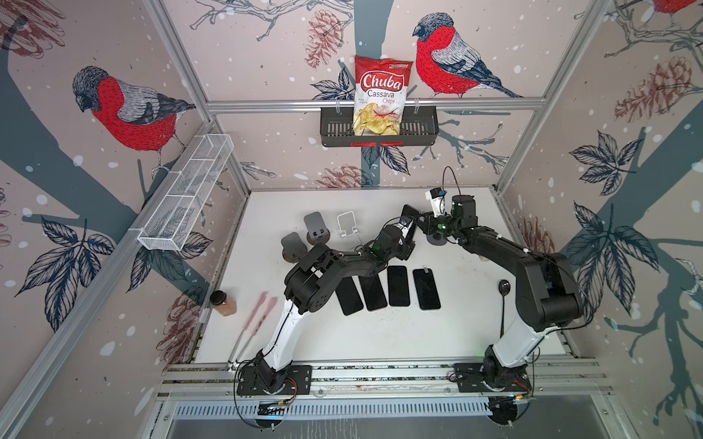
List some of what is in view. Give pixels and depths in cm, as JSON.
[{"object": "black phone", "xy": [399, 293], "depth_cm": 90.1}, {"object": "wooden round phone stand", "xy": [317, 232], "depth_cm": 101.1}, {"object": "purple edged phone on stand", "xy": [374, 297], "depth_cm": 89.6}, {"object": "black phone", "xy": [424, 282], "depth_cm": 94.3}, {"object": "red cassava chips bag", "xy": [378, 111], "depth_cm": 88.0}, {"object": "white wire phone stand", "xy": [346, 222], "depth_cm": 99.7}]
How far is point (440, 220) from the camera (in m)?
0.830
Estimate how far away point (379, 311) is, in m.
0.872
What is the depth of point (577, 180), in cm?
81.1
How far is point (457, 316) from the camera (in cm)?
86.6
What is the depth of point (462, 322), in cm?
85.7
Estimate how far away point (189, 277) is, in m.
0.877
